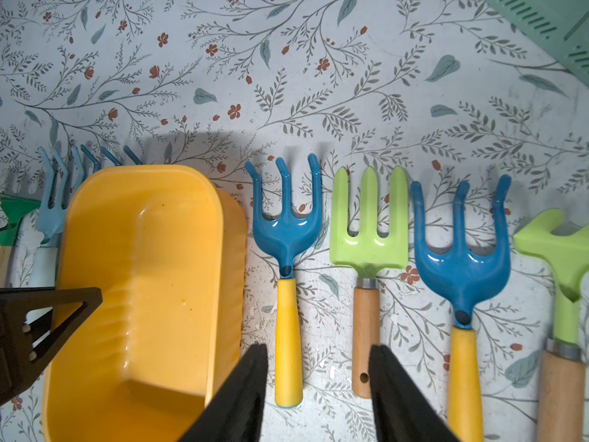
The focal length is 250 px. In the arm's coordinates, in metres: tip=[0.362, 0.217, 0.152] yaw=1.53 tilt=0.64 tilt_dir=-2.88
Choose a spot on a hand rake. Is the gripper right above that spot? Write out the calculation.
Hand rake: pixel (467, 278)
Where the gripper would land: (354, 301)
Offset right in the picture ≈ 0.094 m
Offset up in the picture ≈ 0.019 m
Picture right, in the arm's axes = (cos(yaw), sin(yaw)) = (cos(1.53), sin(1.53)) = (0.041, 0.999)
Picture up, in the arm's axes = (-sin(yaw), cos(yaw)) = (-0.999, 0.041)
Move = offset right × picture right + offset up × picture up = 0.094 × (0.041, 0.999) + 0.019 × (-0.999, 0.041) = (-0.015, 0.095) m
Goal = tip + move = (0.362, 0.217) + (-0.015, 0.095) = (0.347, 0.312) m
Distance to move = √((-0.015)² + 0.095²) = 0.096 m
Lined up (within 0.02 m)? 0.096 ≥ 0.02, so no
